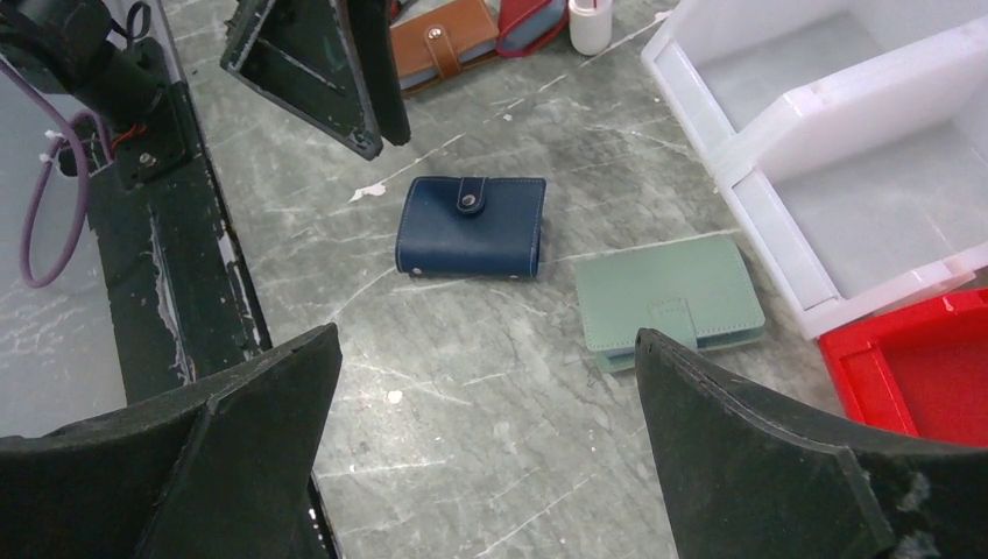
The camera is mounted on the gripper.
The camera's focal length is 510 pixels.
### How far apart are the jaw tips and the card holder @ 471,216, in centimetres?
22.6

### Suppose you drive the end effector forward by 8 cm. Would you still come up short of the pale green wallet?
yes

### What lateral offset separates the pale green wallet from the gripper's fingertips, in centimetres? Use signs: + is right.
11.2

